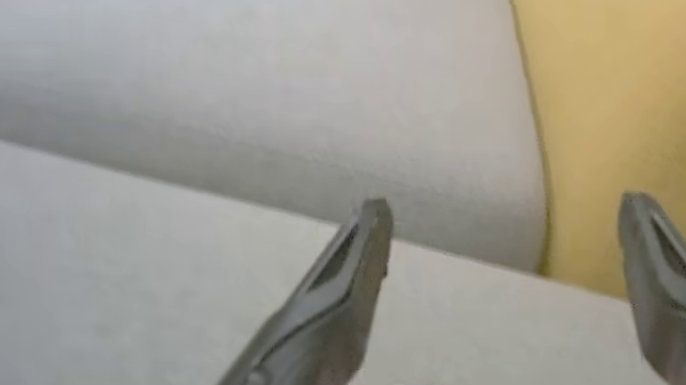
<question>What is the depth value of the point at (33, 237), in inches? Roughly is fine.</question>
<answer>Approx. 13 inches.</answer>
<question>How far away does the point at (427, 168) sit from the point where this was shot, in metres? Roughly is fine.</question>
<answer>Approx. 0.52 metres.</answer>
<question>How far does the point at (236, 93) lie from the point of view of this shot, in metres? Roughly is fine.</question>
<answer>Approx. 0.53 metres.</answer>
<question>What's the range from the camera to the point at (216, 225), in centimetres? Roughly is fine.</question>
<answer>Approx. 37 centimetres.</answer>
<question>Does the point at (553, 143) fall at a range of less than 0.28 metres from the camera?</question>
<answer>No.</answer>
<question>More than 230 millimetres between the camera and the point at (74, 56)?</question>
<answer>Yes.</answer>
